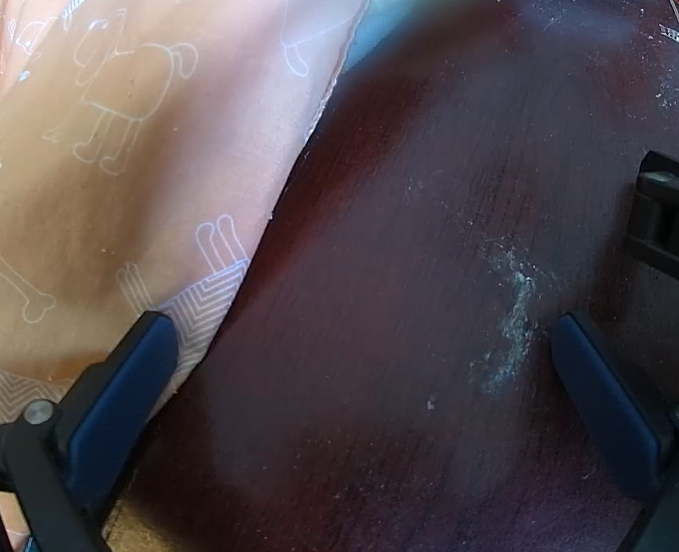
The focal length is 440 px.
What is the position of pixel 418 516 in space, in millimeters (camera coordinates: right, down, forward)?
(19, 63, 99)

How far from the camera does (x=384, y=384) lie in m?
0.115

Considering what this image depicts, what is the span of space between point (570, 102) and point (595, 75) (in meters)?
0.031

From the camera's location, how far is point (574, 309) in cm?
12.0

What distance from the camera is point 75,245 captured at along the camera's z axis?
0.104 m

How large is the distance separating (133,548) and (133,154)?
4.31 inches

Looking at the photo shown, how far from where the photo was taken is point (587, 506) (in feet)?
0.309

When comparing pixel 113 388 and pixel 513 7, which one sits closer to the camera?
pixel 113 388

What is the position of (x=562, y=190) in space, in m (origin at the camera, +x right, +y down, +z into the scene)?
(0.079, -0.028, 0.139)

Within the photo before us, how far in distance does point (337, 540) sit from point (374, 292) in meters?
0.071

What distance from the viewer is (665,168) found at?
115mm

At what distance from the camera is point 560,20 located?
0.605 feet

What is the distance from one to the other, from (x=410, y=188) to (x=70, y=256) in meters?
0.107

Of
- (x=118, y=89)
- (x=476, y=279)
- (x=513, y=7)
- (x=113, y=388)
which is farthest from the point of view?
(x=513, y=7)

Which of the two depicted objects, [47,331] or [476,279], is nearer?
[47,331]

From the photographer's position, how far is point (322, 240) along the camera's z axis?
0.440 feet

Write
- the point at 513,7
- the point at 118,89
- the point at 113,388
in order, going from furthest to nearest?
1. the point at 513,7
2. the point at 118,89
3. the point at 113,388

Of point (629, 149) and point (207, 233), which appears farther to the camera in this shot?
point (629, 149)

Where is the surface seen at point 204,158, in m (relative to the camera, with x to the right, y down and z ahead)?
(-0.037, -0.031, 0.112)

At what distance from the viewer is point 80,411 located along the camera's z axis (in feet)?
0.239

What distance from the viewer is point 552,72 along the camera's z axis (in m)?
0.166

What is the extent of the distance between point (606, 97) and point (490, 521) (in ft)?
0.578

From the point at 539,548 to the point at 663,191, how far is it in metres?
0.098
